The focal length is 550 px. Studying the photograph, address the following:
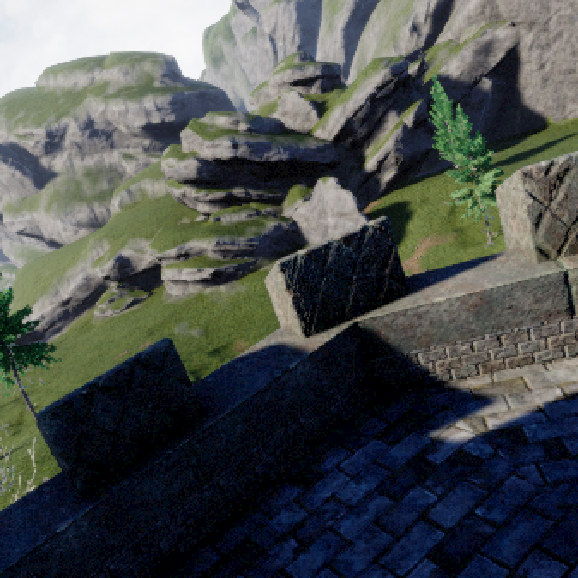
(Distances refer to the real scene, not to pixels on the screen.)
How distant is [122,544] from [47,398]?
4307 centimetres

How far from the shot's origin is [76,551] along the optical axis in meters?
4.49

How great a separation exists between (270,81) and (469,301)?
69532mm

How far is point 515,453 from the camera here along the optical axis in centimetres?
522

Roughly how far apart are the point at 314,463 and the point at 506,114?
2783 inches

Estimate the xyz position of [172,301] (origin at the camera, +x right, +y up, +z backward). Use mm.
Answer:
(-12191, -1253, -55351)

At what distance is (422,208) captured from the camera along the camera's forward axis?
5684 centimetres

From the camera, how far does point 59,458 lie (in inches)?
191

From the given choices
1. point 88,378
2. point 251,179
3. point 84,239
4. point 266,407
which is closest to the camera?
point 266,407

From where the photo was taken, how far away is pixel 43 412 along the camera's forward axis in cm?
444

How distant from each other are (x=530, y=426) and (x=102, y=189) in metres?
79.2

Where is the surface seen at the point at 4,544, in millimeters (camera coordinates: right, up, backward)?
(-2461, -2201, -4430)

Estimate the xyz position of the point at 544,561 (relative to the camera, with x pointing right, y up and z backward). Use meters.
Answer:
(1.82, -1.98, -4.14)

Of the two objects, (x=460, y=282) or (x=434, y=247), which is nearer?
(x=460, y=282)

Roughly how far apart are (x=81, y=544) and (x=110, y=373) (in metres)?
1.48

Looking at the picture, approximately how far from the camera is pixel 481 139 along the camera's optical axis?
4374 cm

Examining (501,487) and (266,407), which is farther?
(266,407)

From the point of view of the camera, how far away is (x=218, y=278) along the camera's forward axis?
54621 mm

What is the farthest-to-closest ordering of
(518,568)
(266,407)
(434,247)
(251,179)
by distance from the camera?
(251,179), (434,247), (266,407), (518,568)

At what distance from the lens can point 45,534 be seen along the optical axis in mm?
4393

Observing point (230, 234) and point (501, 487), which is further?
point (230, 234)

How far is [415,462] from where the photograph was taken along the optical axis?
18.0ft

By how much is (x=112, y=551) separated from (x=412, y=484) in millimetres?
2817
